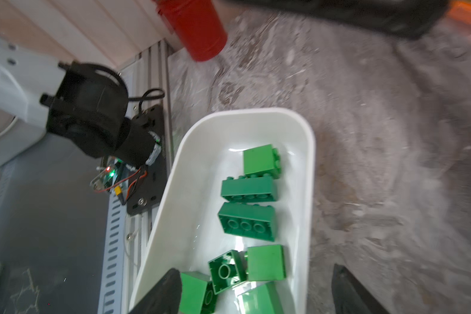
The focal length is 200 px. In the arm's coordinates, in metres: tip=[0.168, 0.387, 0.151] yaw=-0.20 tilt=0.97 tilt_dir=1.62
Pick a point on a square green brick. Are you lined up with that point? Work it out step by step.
Square green brick: pixel (266, 260)
Going straight down, the gripper lands at: (294, 272)
Error right in the image ≈ -0.027 m
Error up in the image ≈ 0.011 m
Image right, in the arm's axes = (cos(yaw), sin(yaw)) = (cos(-0.20), sin(-0.20)) = (0.980, -0.199)
Image up, in the arm's axes = (-sin(yaw), cos(yaw)) = (0.199, 0.980)
Move = error right · image right + error up · image up = -0.027 · (0.980, -0.199) + 0.011 · (0.199, 0.980) = (-0.024, 0.016) m
Target = tip + move = (0.168, 0.387) + (-0.024, 0.016) = (0.144, 0.403) m
Length of the move = √((-0.024)² + 0.016²) = 0.029 m
Lined up (within 0.02 m)? 0.029 ≥ 0.02, so no
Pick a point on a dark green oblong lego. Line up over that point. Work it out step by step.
Dark green oblong lego: pixel (248, 220)
Going straight down, the gripper lands at: (294, 272)
Error right in the image ≈ -0.042 m
Error up in the image ≈ 0.049 m
Image right, in the arm's axes = (cos(yaw), sin(yaw)) = (cos(-0.20), sin(-0.20)) = (0.980, -0.199)
Image up, in the arm's axes = (-sin(yaw), cos(yaw)) = (0.199, 0.980)
Move = error right · image right + error up · image up = -0.042 · (0.980, -0.199) + 0.049 · (0.199, 0.980) = (-0.031, 0.056) m
Target = tip + move = (0.168, 0.387) + (-0.031, 0.056) = (0.137, 0.443) m
Length of the move = √((-0.031)² + 0.056²) = 0.064 m
Lined up before moving (within 0.02 m)? 0.064 ≥ 0.02, so no
